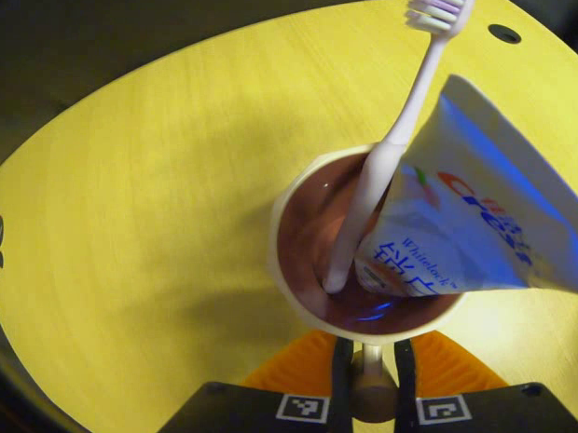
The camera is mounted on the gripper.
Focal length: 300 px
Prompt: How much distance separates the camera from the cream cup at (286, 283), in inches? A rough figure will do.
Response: 4

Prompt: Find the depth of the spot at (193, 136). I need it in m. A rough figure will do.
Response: 0.28

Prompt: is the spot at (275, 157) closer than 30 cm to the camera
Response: Yes

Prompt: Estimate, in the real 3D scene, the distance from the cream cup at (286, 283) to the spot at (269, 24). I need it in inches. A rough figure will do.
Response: 15

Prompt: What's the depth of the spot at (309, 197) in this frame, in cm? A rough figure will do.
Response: 11

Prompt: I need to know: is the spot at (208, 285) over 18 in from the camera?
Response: No

